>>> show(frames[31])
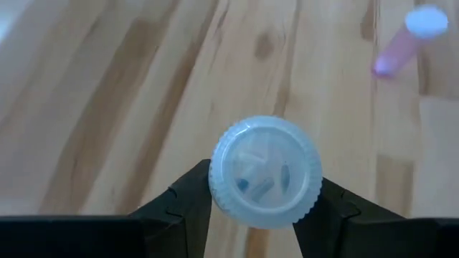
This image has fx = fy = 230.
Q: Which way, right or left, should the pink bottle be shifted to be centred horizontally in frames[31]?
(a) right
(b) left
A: b
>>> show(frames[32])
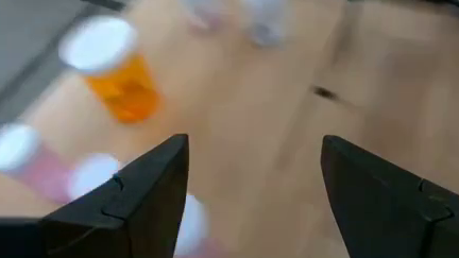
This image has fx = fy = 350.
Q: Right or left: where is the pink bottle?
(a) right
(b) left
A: b
